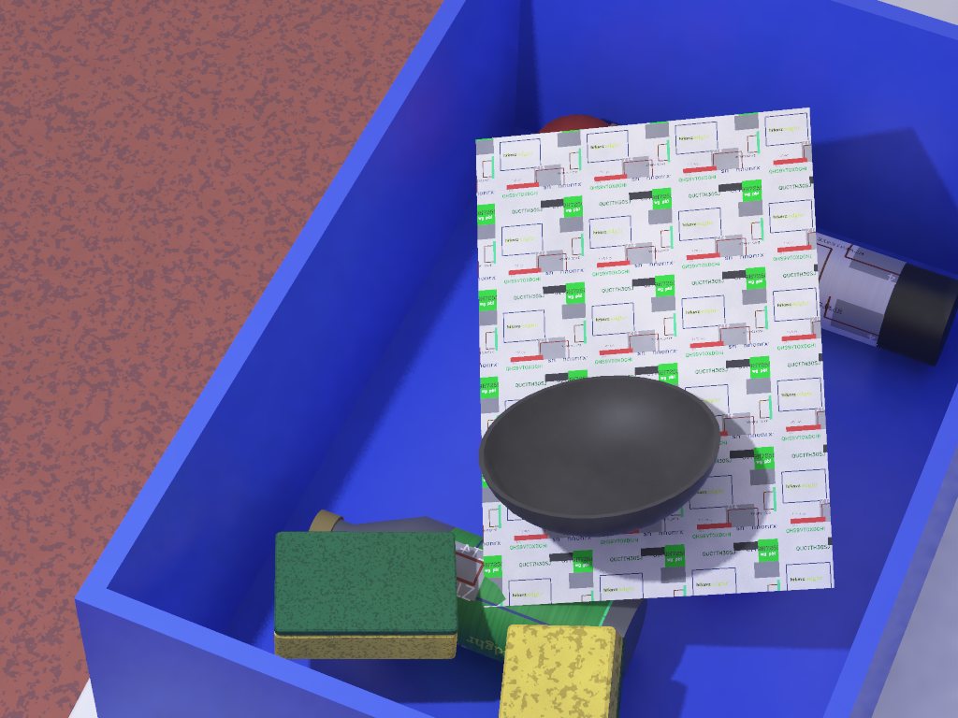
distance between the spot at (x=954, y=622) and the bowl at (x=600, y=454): 0.9 feet
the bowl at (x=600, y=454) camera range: 5.2 feet
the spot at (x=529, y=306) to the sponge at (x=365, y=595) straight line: 0.7 feet
